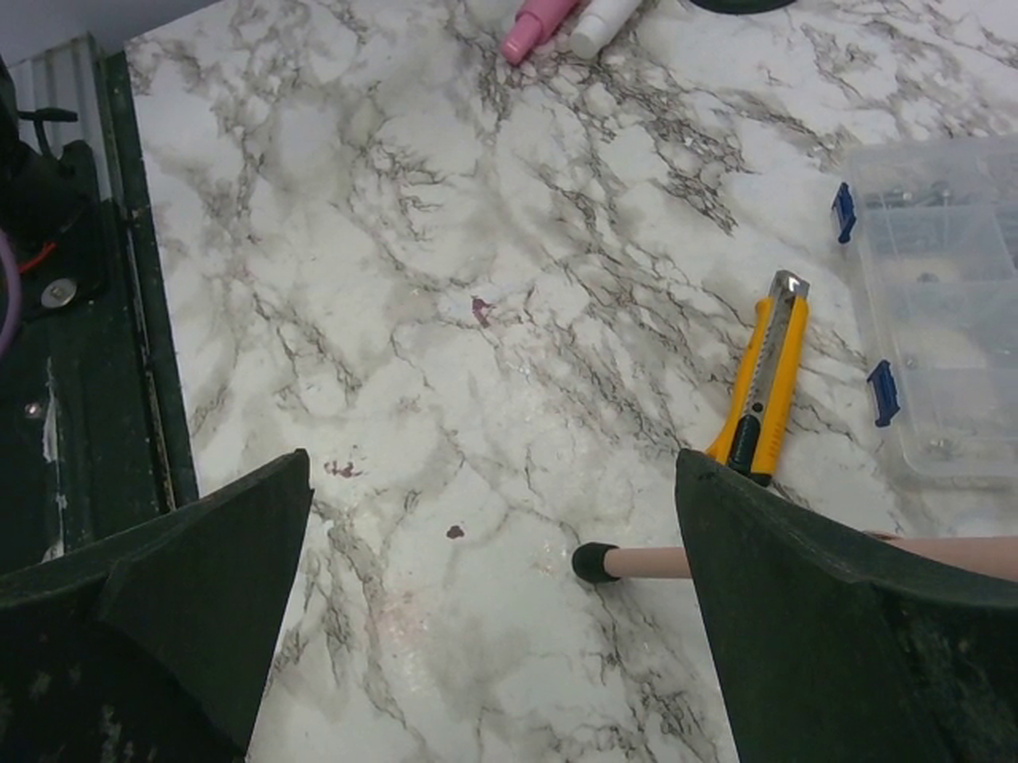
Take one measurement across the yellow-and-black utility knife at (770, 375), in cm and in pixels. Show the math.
True size: about 3.0 cm
Edges: (740, 366), (795, 384)
Size in the image = sqrt((795 - 740)^2 + (384 - 366)^2) = 58 px
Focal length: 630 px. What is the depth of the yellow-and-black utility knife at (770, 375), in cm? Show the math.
Depth = focal length * true size / size in the image = 630 * 3.0 / 58 = 32.6 cm
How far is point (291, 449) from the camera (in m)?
0.388
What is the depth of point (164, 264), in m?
0.486
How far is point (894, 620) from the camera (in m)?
0.063
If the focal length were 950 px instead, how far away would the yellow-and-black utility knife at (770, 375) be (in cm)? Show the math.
Depth = focal length * true size / size in the image = 950 * 3.0 / 58 = 49.1 cm
